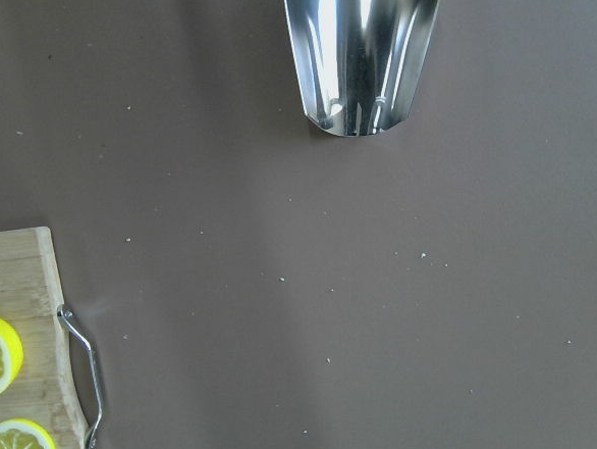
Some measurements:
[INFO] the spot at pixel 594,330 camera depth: 336 millimetres
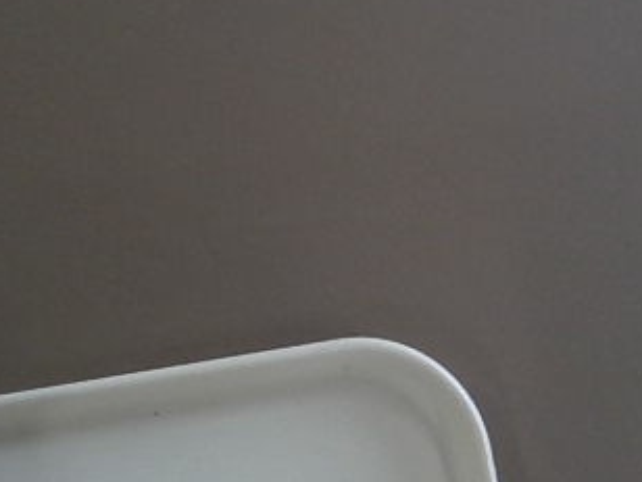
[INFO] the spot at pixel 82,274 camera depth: 257 millimetres
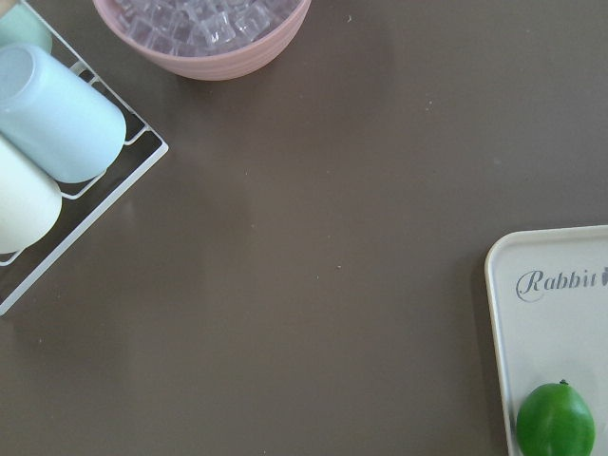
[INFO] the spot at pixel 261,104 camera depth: 443 millimetres
